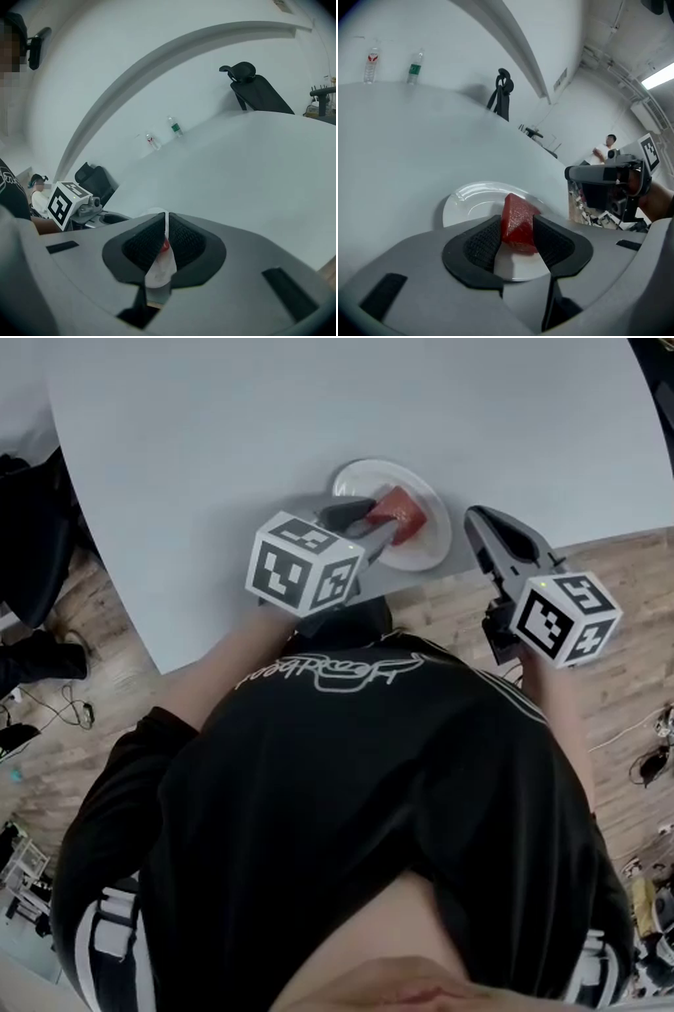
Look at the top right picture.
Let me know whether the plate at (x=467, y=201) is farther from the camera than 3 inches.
yes
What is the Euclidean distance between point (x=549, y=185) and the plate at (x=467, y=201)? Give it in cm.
21.3
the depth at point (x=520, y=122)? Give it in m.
2.078
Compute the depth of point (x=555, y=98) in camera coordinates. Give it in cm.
206.7
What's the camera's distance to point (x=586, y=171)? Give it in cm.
11.9
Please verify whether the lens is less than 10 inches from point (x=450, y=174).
yes
